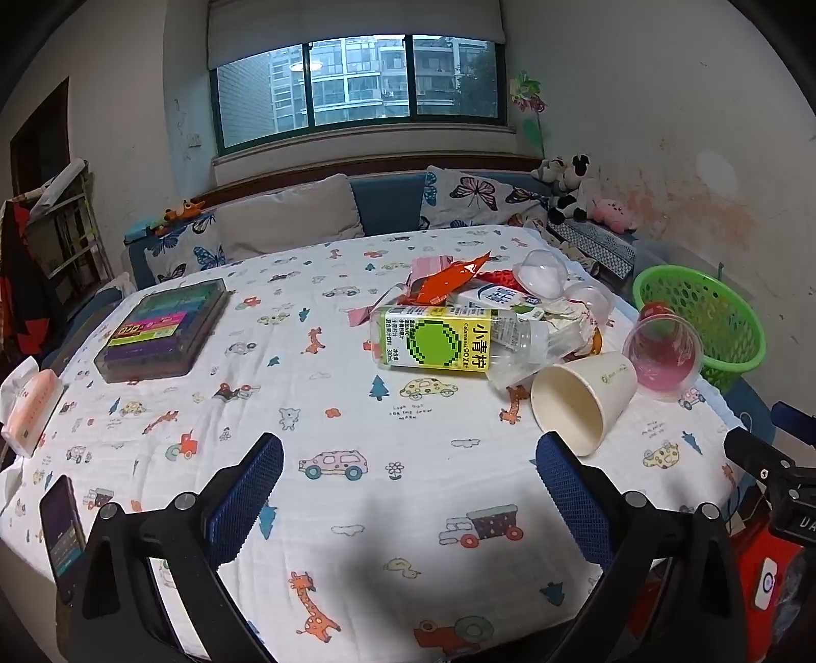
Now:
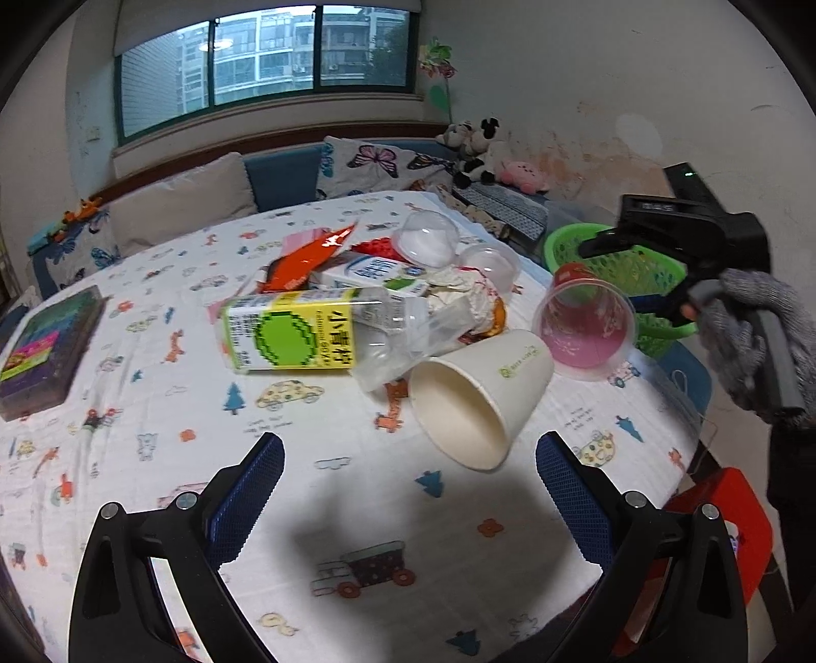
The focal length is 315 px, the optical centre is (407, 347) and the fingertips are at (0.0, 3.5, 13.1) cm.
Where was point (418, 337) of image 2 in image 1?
[540, 352]
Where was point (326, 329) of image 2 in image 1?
[470, 338]
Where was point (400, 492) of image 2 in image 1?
[517, 468]
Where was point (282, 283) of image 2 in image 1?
[428, 299]
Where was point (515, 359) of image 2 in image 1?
[611, 371]
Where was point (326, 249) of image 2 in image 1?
[462, 274]
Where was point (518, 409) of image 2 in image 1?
[612, 411]
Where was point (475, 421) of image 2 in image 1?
[575, 421]
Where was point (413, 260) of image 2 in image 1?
[531, 291]
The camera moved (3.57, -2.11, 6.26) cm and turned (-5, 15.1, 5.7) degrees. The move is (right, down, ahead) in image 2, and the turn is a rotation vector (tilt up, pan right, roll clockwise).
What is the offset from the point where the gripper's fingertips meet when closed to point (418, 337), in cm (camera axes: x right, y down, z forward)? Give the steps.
Match in image 1: (540, 352)
Lens distortion: too large to triangulate
Depth: about 21.2 cm
Right of the camera = (x - centre x) * depth / focal length = (418 - 407) * 21.2 / 315 = 0.7 cm
Down from the camera = (y - centre y) * depth / focal length = (337 - 347) * 21.2 / 315 = -0.7 cm
Offset = (right, down, depth) - fingertips = (0.7, -0.7, 21.2) - (0.0, 3.5, 13.1) = (0.7, -4.2, 8.1) cm
Between the fingers? no
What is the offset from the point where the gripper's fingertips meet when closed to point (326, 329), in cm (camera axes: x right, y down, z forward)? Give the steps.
Match in image 1: (470, 338)
Lens distortion: small
Corrected for the turn = (470, 338) rotated by (5, -15.1, -5.7) degrees = (384, 309)
Disparity in x = 384 - 326 = 58 px
Pixels from centre = 384 - 407 = -23 px
Depth = (focal length * move right - pixels from centre * move ahead) / disparity = (315 * 3.57 - (-23) * 6.26) / 58 = (1124.55 - (-143.98)) / 58 = 1268.53 / 58 = 21.9 cm
Right of the camera = (x - centre x) * depth / focal length = (326 - 407) * 21.9 / 315 = -5.6 cm
Down from the camera = (y - centre y) * depth / focal length = (329 - 347) * 21.9 / 315 = -1.3 cm
Offset = (right, down, depth) - fingertips = (-5.6, -1.3, 21.9) - (0.0, 3.5, 13.1) = (-5.6, -4.8, 8.8) cm
Between the fingers? no
